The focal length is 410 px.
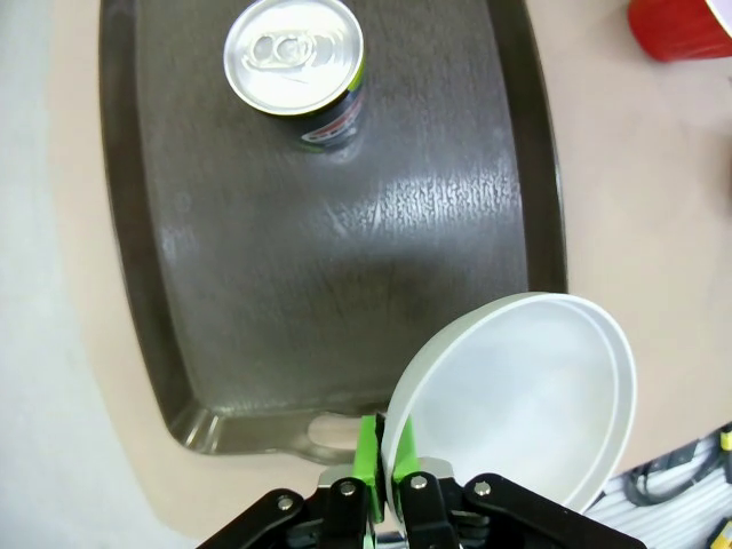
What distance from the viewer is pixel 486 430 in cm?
15.4

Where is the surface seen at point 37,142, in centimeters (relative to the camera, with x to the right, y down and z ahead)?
(-27.3, -11.5, 25.3)

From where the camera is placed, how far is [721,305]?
0.28 meters

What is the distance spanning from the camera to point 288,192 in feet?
0.85

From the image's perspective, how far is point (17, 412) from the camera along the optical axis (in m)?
0.30

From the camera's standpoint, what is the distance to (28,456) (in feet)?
1.03

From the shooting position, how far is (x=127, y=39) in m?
0.23

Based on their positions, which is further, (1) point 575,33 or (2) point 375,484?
(1) point 575,33

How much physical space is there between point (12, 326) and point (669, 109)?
60.7 centimetres

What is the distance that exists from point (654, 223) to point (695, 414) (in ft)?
0.69

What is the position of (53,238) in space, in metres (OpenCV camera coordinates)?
(-0.257, -0.035, 0.272)

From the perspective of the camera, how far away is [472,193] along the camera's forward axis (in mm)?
261

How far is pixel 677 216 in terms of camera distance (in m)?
0.27

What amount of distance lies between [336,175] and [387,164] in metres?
0.03

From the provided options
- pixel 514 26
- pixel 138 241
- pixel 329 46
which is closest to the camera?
pixel 329 46

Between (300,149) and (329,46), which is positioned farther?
(300,149)

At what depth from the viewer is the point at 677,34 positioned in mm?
190

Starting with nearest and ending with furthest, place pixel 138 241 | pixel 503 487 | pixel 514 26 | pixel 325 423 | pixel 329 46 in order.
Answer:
pixel 503 487 → pixel 329 46 → pixel 514 26 → pixel 138 241 → pixel 325 423

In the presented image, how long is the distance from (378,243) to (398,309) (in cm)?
4.7

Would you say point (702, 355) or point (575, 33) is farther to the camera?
point (702, 355)

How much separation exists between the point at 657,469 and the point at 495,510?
615 millimetres

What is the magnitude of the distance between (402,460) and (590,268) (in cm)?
23.5

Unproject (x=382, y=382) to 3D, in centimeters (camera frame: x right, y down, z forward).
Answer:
(1.2, 7.2, 28.8)
